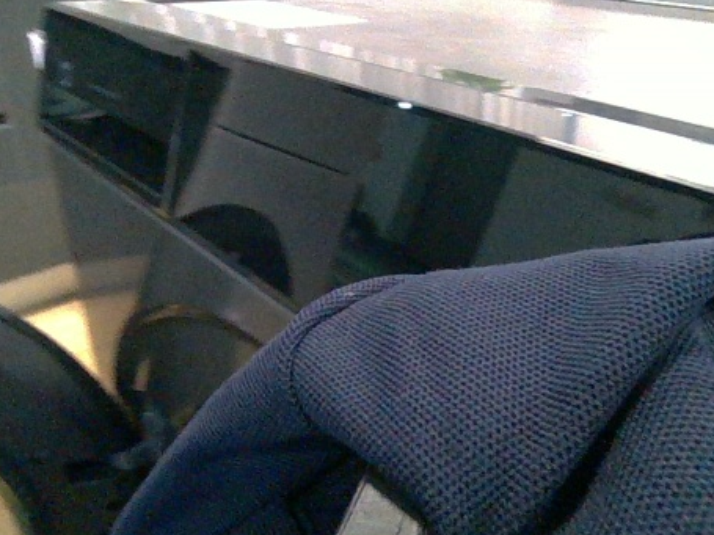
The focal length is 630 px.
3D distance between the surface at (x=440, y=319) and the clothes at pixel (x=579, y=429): 0.8 inches
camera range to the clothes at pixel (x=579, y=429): 2.7 inches
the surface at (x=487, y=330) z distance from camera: 3.0 inches
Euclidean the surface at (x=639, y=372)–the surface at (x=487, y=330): 0.7 inches
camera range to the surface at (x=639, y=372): 2.8 inches
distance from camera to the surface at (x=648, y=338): 2.8 inches
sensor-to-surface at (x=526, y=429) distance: 2.7 inches
